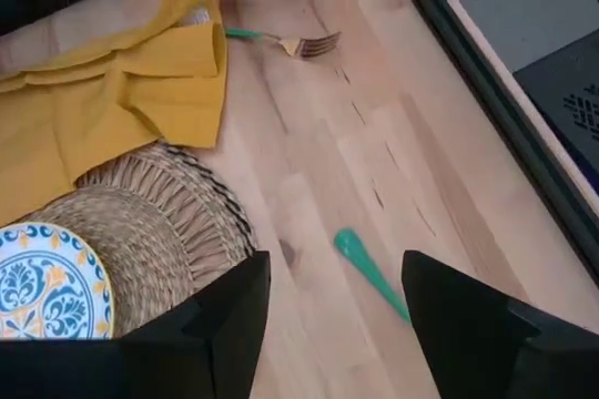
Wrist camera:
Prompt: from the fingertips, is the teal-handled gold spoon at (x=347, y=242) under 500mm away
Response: Yes

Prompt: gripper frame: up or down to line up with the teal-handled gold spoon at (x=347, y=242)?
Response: Down

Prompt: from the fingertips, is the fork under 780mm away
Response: Yes

